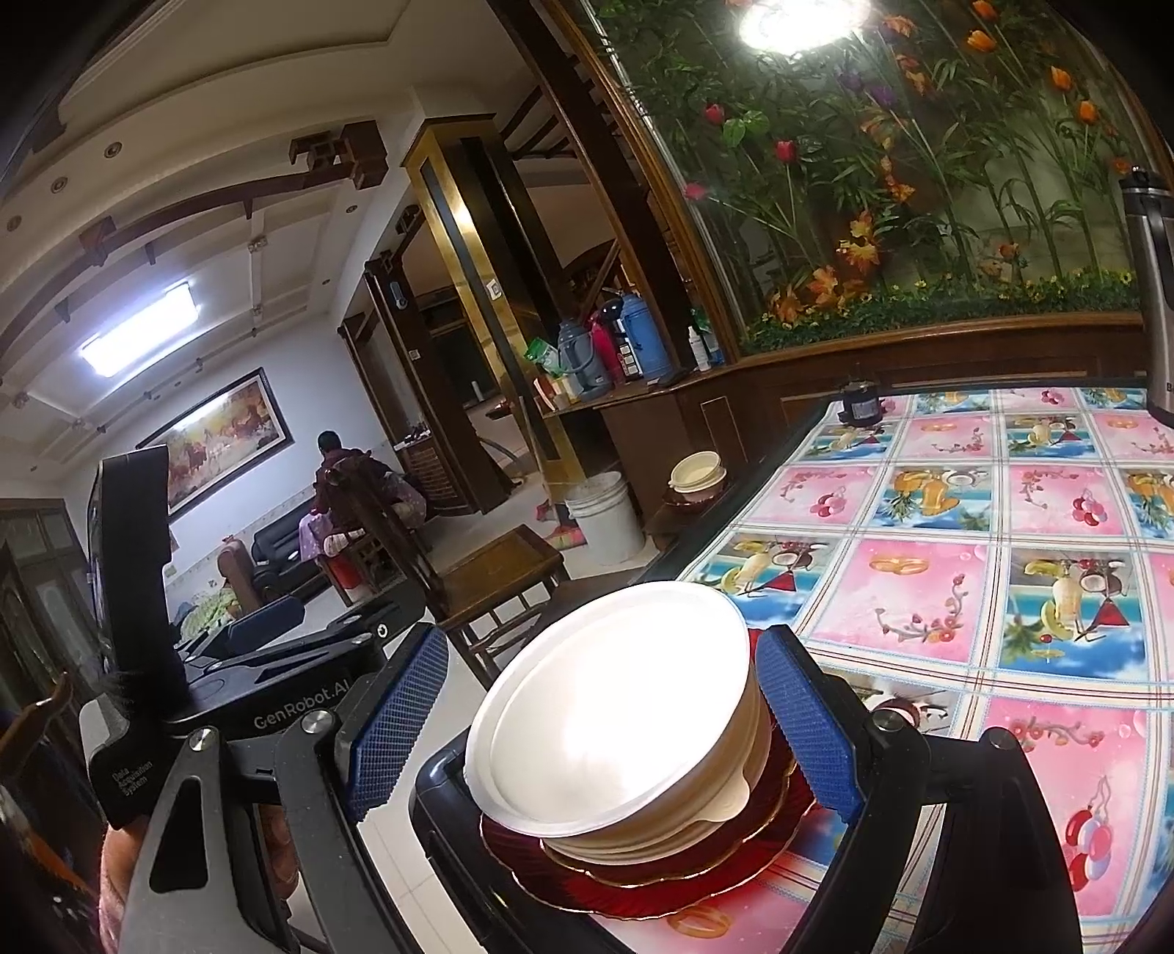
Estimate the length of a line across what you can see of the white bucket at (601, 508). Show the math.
True size ≈ 25.7 cm
Edge pixels: (583, 531), (632, 507)
Apparent size = √((632 - 583)² + (531 - 507)²) = 55 px
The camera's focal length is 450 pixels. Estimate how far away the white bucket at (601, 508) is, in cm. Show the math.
Depth = focal length × true size / apparent size = 450 × 25.7 / 55 = 210.3 cm
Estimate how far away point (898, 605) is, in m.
0.27
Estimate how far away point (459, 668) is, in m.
1.80
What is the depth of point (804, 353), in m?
1.28
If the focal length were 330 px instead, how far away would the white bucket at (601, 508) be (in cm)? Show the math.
Depth = focal length × true size / apparent size = 330 × 25.7 / 55 = 154.2 cm
